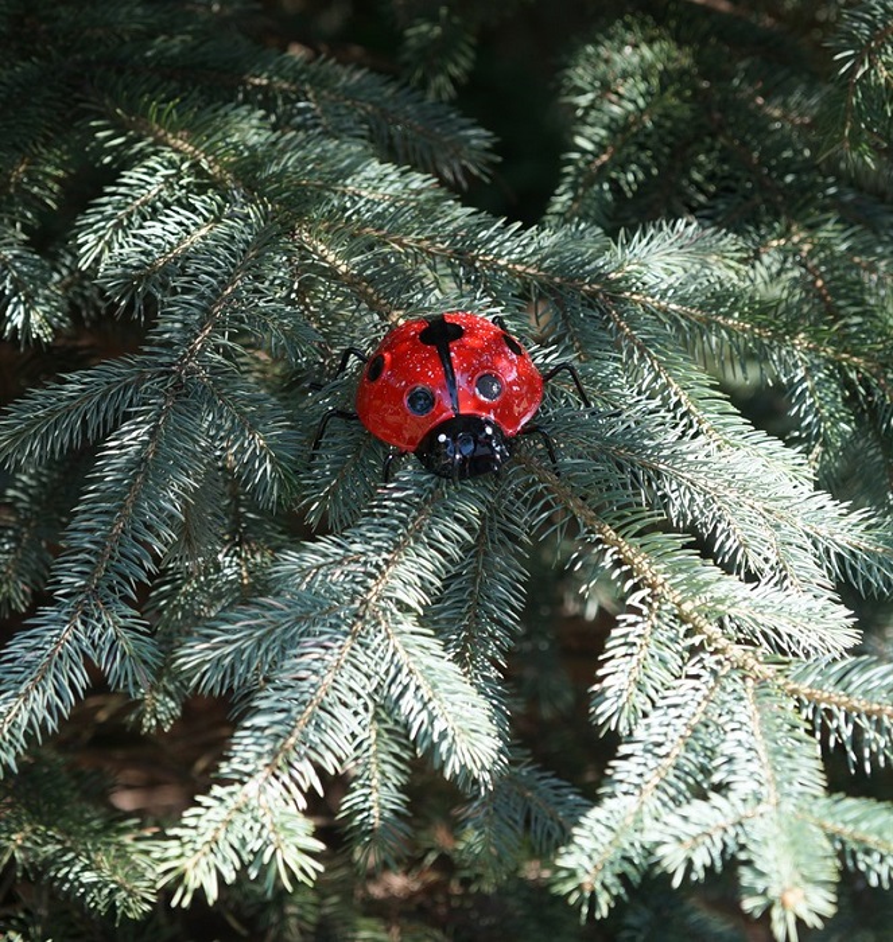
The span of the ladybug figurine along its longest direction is 11.5 centimetres.
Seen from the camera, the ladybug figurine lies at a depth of 65.5 centimetres.
